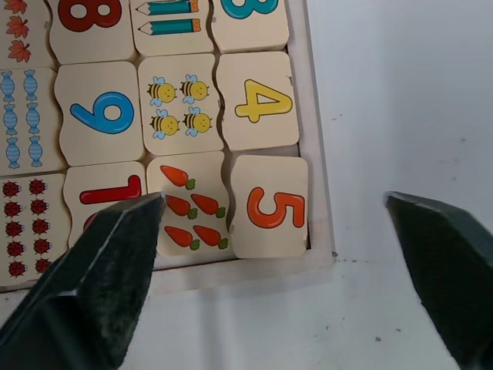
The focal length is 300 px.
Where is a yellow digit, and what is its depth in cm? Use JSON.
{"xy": [254, 109], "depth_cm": 11.2}
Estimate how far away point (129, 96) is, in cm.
10.8
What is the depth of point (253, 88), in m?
0.112
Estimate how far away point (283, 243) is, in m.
0.115
